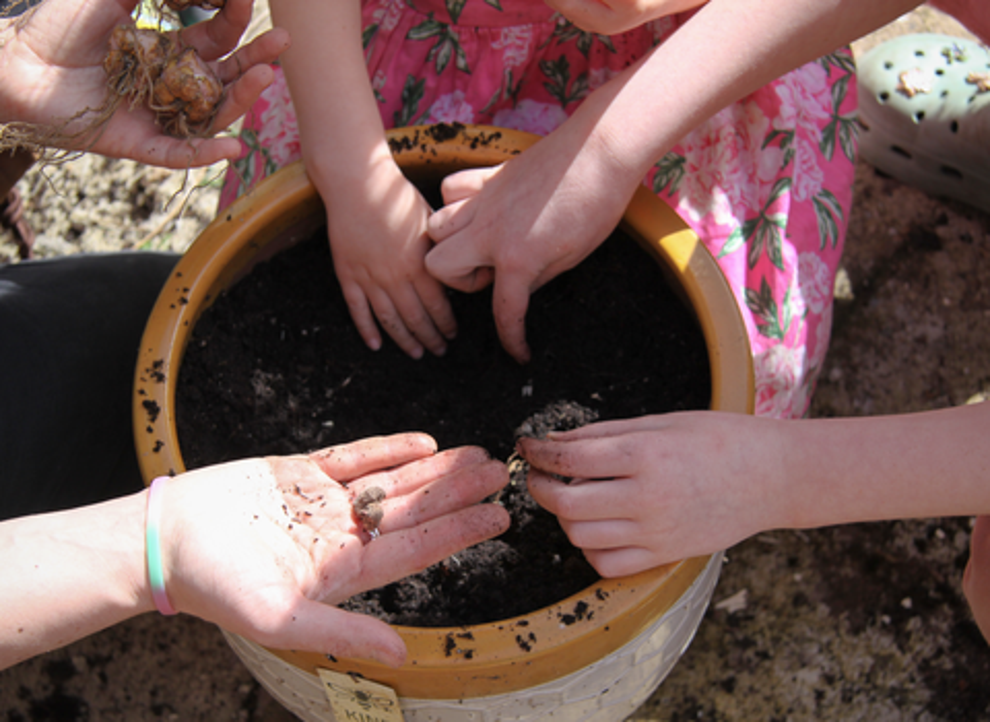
Could you estimate how far the clump of roots seen at (163, 79) is from the camera?

Somewhere near 564 mm.

Could you estimate how far the turquoise bracelet seen at (155, 547) is from the camera?

Somewhere near 491 mm.

how long the turquoise bracelet seen at (155, 547) in real life

Roughly 62 mm.

How wide is the clump of roots seen at (163, 79) from the gripper's point of view?

My estimate is 45 mm.

Length of the straight line joining the turquoise bracelet seen at (155, 547) and the clump of roots seen at (163, 79)?

Close to 254 mm.

